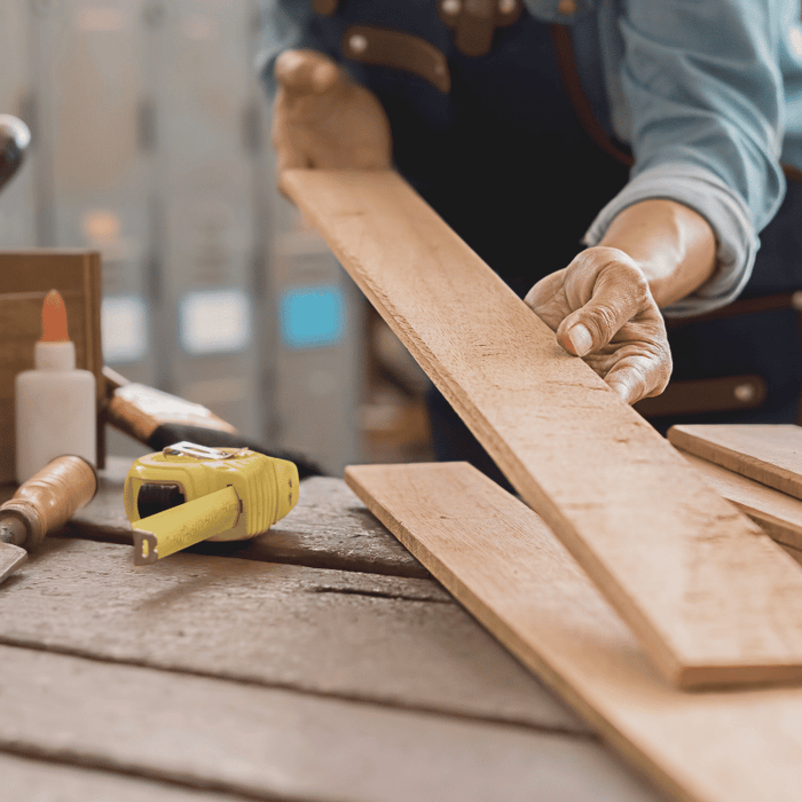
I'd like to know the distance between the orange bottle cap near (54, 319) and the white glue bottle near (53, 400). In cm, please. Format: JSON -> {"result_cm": 5.5}
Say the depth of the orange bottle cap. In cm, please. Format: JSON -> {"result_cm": 86.5}
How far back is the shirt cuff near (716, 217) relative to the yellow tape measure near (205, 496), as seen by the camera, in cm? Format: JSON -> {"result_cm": 16.1}
